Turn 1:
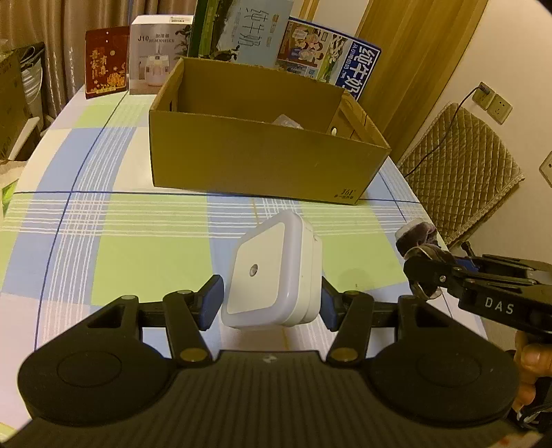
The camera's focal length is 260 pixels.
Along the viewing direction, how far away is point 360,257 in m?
Looks like 0.369 meters.

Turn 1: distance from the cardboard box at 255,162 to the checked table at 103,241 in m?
That's roughly 0.225 meters.

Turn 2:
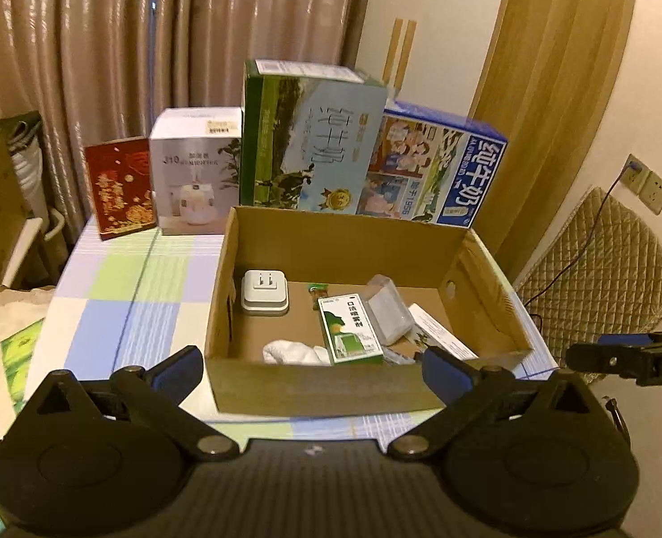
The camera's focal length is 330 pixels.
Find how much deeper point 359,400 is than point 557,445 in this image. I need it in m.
0.275 meters more distance.

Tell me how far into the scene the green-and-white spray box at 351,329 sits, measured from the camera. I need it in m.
That's 0.393 meters.

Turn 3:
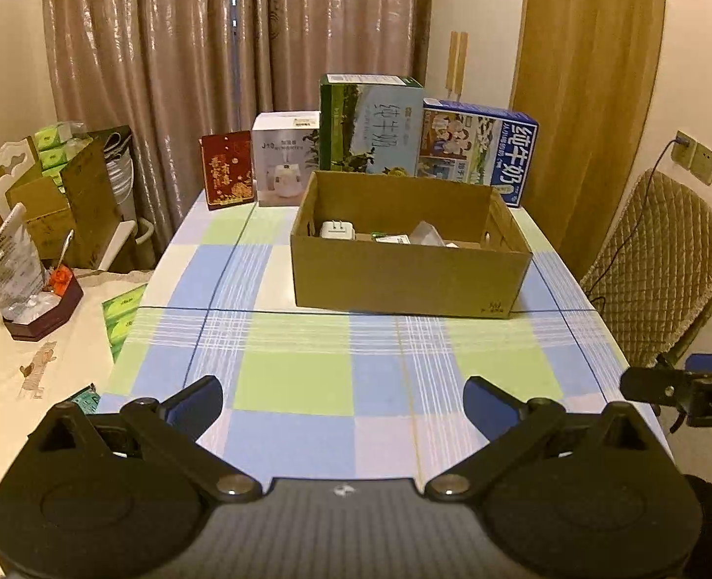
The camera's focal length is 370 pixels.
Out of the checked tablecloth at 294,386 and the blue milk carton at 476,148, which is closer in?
The checked tablecloth is closer to the camera.

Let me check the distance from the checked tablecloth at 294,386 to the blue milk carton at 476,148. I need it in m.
Best guess: 0.630 meters.

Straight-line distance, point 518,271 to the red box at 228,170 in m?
roughly 0.588 meters

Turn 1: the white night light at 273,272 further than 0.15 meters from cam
No.

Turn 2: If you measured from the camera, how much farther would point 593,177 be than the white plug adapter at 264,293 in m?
0.310 meters more distance.

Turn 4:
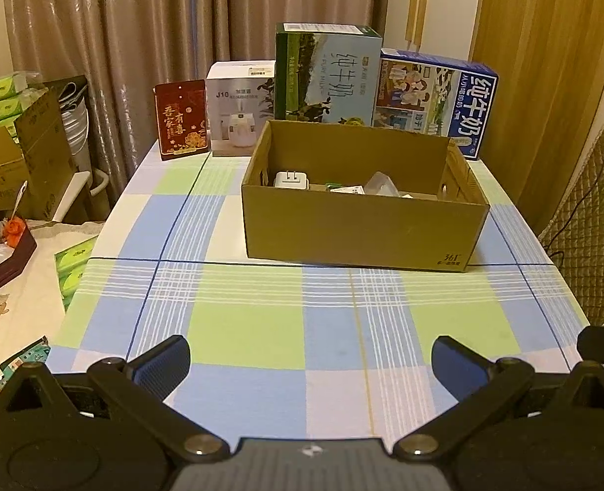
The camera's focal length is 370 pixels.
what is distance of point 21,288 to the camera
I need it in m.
It's roughly 0.801 meters from the lens.

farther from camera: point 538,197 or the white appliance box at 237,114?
Farther: point 538,197

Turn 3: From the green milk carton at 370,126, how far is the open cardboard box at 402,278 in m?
It comes to 0.350 meters.

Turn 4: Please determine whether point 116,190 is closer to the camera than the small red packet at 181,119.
No.

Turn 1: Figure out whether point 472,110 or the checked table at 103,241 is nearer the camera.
The checked table at 103,241 is closer to the camera.

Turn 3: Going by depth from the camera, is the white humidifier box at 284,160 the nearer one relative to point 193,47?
Yes.

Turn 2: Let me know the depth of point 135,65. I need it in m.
The camera is 0.964 meters from point 135,65.

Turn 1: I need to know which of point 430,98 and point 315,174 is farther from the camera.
It's point 430,98.

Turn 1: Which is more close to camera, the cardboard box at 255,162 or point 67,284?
The closer one is point 67,284.

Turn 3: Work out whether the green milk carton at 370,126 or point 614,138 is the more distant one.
Point 614,138 is the more distant one.

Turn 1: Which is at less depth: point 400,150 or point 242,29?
Looks like point 242,29.

